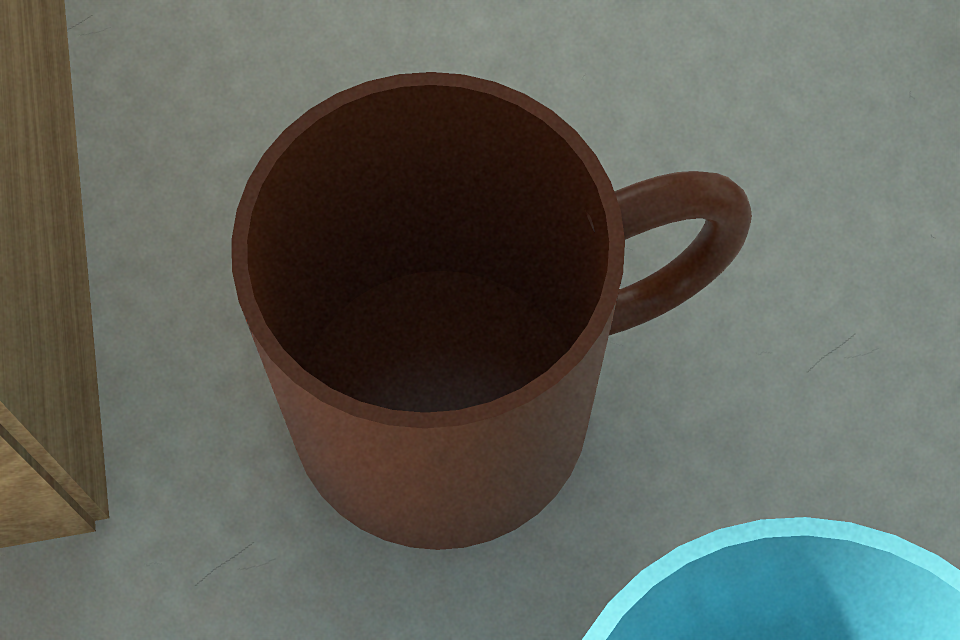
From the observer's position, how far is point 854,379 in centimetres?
36.3

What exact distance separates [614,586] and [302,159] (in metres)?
0.13

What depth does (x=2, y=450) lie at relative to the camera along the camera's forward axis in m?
0.28

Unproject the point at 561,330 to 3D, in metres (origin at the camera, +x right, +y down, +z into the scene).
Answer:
(0.020, 0.003, 0.358)

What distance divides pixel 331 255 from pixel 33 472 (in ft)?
0.27

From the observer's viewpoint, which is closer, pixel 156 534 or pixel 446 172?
pixel 446 172

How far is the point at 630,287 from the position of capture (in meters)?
0.34

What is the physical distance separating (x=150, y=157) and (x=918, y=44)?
214 millimetres

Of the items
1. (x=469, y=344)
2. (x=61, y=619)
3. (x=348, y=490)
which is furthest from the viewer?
(x=469, y=344)

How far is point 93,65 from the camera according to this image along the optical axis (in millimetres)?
397

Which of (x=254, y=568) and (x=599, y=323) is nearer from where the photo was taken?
(x=599, y=323)

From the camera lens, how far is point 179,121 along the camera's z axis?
0.39 m

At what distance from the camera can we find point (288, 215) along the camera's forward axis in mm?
300

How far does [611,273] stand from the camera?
10.66 inches

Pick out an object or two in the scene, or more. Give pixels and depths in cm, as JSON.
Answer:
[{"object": "mug", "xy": [451, 296], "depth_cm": 36.7}]

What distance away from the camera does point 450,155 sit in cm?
31.2

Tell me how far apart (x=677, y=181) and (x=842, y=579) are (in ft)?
0.29

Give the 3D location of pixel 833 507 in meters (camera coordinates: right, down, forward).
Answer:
(0.086, 0.046, 0.350)
